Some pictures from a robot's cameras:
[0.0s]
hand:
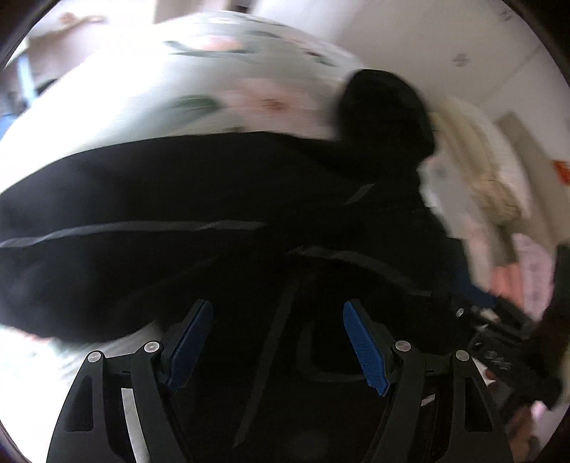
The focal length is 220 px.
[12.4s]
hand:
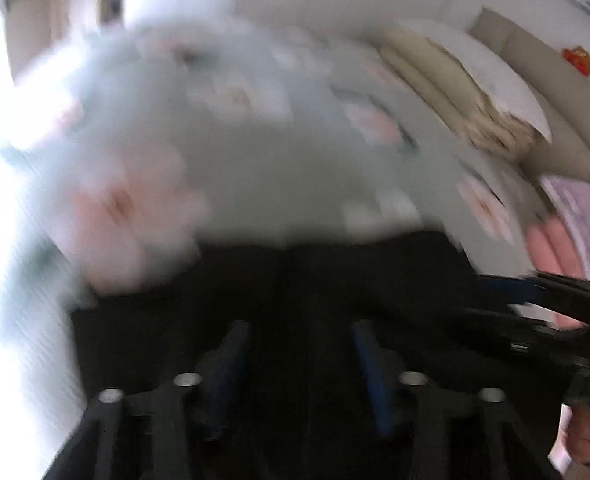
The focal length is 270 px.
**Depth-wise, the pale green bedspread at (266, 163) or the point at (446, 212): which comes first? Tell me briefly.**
That would be the pale green bedspread at (266, 163).

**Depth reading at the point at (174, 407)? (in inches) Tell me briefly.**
It's roughly 2.4 inches from the lens.

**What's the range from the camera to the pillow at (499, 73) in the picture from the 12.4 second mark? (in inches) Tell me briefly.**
Close to 22.6 inches.

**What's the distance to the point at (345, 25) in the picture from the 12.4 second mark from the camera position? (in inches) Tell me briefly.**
51.0 inches from the camera.

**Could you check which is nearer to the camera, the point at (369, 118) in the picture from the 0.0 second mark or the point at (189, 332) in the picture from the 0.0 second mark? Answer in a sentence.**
That's the point at (189, 332) in the picture from the 0.0 second mark.

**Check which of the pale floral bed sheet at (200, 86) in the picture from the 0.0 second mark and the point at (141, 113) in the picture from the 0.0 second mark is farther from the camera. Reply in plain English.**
The pale floral bed sheet at (200, 86) in the picture from the 0.0 second mark, I'd say.

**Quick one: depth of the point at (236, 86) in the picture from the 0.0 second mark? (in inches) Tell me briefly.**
About 13.1 inches.

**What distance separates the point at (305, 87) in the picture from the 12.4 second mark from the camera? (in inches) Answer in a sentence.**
The point at (305, 87) in the picture from the 12.4 second mark sits about 21.9 inches away.

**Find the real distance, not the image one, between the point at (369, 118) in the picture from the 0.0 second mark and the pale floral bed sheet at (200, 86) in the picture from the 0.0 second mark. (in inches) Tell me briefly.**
About 12.0 inches, straight-line.

